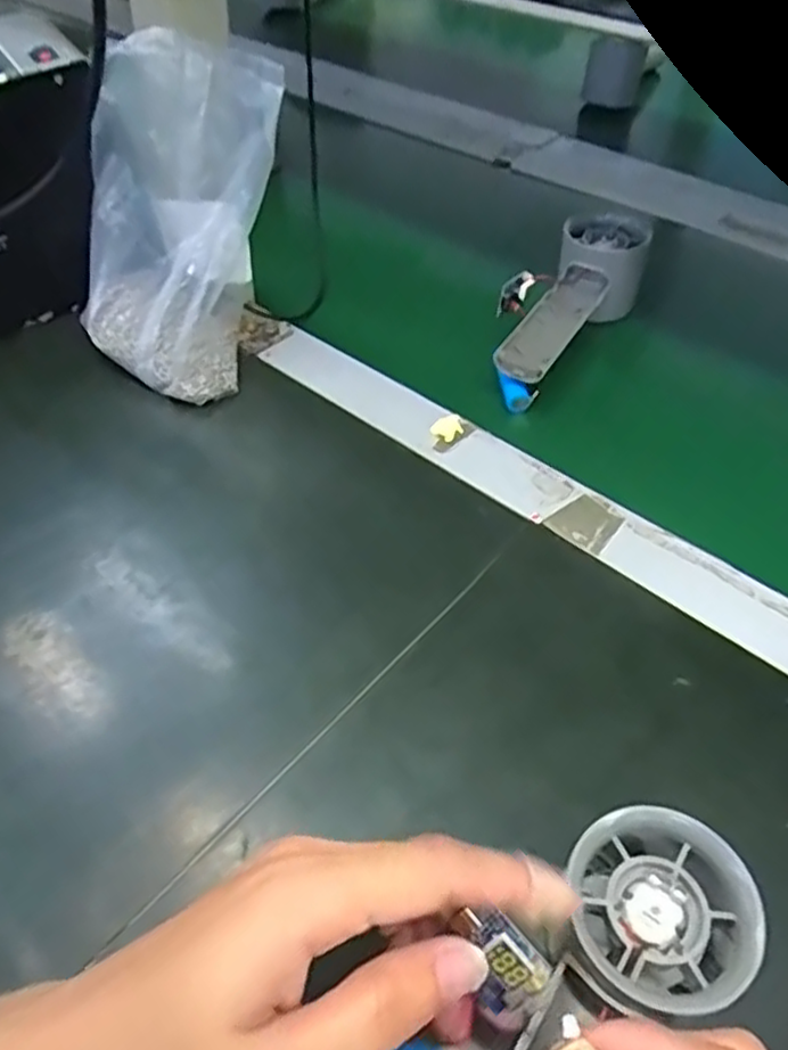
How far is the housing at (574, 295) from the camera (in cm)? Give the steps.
Edge pixels: (626, 214), (531, 389)
Physical size ≈ 13.1 cm
Size in the image = √((626 - 531)² + (389 - 214)²) = 199 px
Focal length ≈ 750 px
Depth = focal length · physical size / size in the image = 750 · 13.1 / 199 = 49.4 cm
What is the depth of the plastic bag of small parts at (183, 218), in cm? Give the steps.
Edge pixels: (204, 42), (150, 389)
Physical size ≈ 20.8 cm
Size in the image = √((204 - 150)² + (389 - 42)²) = 351 px
Depth = focal length · physical size / size in the image = 750 · 20.8 / 351 = 44.4 cm
